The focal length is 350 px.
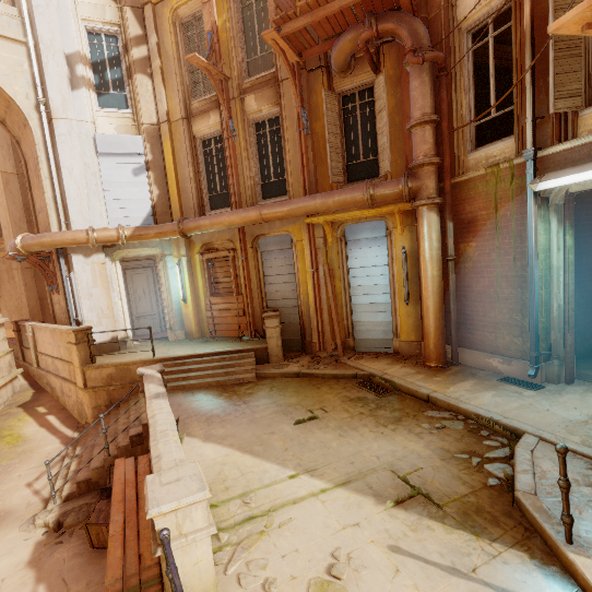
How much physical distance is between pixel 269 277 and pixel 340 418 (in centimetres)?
621

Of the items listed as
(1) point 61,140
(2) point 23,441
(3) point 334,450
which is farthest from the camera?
(1) point 61,140

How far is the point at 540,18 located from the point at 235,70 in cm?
824

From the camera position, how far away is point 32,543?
255 inches

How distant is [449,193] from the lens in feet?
27.9

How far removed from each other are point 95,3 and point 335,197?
35.9 feet

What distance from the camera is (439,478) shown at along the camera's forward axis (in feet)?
15.9

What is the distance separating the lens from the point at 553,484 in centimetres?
435

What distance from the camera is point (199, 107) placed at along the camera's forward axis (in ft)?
40.5

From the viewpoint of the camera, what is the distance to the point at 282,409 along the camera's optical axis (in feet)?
25.0

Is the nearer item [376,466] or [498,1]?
[376,466]

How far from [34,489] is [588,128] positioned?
13778 mm

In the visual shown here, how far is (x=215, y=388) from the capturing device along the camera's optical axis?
9.36 metres

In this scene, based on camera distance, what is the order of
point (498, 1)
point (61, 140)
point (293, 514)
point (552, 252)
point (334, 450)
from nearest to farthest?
point (293, 514)
point (334, 450)
point (552, 252)
point (498, 1)
point (61, 140)

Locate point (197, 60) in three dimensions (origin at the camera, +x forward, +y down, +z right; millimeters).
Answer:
(10169, -6744, -2871)

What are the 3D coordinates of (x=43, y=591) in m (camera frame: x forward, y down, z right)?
(5.55, 5.02, -4.30)

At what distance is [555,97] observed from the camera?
6478 mm

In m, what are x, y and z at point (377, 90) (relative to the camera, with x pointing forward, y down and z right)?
(9.87, -5.59, 2.19)

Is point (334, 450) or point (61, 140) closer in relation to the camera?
point (334, 450)

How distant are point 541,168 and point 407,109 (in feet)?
12.8

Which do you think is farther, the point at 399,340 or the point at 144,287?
the point at 144,287

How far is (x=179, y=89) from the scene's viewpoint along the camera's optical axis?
12.3m

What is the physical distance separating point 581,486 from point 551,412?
2087mm
